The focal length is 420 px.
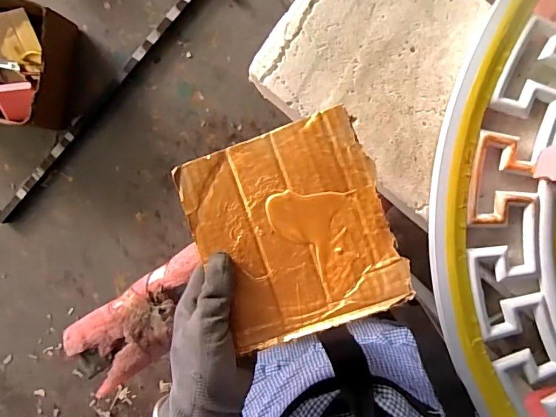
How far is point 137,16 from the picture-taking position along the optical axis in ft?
4.414

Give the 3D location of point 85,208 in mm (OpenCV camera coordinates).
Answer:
(-620, 0, 1377)

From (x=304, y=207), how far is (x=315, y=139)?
0.054m

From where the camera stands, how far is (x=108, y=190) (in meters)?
1.359

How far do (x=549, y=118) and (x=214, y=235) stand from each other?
0.340m

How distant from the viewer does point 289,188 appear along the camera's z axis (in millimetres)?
336

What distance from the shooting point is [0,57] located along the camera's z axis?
134.1 cm

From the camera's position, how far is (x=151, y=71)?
1341 millimetres

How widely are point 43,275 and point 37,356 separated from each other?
0.276 m

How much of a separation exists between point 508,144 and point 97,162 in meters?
1.250

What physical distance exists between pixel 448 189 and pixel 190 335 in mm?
274

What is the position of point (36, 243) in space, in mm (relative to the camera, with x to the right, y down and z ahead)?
(-788, 116, 1397)

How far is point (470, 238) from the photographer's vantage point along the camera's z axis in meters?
0.420

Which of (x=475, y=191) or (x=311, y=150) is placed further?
(x=475, y=191)

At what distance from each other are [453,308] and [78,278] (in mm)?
1316

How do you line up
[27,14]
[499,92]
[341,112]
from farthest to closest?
[27,14]
[499,92]
[341,112]

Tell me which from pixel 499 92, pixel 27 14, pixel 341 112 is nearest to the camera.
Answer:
pixel 341 112

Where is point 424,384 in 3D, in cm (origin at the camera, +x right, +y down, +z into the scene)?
(14.7, 17.6, 41.4)

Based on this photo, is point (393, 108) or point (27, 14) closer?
point (393, 108)

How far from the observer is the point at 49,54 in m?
1.245

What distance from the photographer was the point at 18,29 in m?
1.301

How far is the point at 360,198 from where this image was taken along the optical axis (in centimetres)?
32.7

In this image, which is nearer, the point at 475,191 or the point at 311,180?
the point at 311,180
